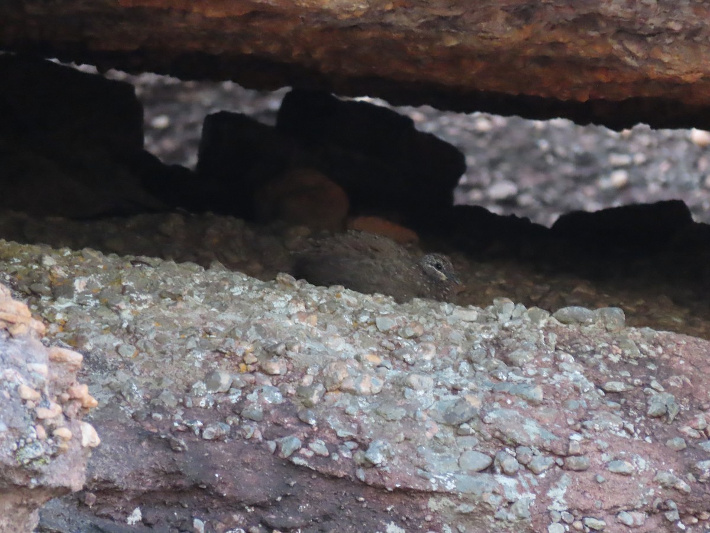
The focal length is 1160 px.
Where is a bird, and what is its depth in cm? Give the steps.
Position in the image: (375, 267)
Edges: (297, 254), (458, 281)
Size in the image = sqrt((458 - 297)**2 + (281 - 254)**2) = 163 px
Actual size ~ 19.8 cm
Distance = focal length * actual size / size in the image = 1160 * 19.8 / 163 = 140.9 cm
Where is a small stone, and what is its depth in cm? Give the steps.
Position in the image: (362, 384)
Edges: (340, 386), (383, 384)
Size in the image = sqrt((383 - 340)**2 + (386 - 384)**2) = 43 px
Actual size ~ 4.2 cm
Distance = focal length * actual size / size in the image = 1160 * 4.2 / 43 = 113.3 cm
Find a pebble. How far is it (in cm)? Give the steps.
Position in the image: (574, 315)
Edges: (552, 314), (595, 316)
Size in the image = sqrt((595 - 552)**2 + (316 - 314)**2) = 43 px
Actual size ~ 4.5 cm
Distance = focal length * actual size / size in the image = 1160 * 4.5 / 43 = 121.4 cm
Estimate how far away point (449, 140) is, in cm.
161.7
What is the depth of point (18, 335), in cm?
86.0
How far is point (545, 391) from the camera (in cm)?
113.9
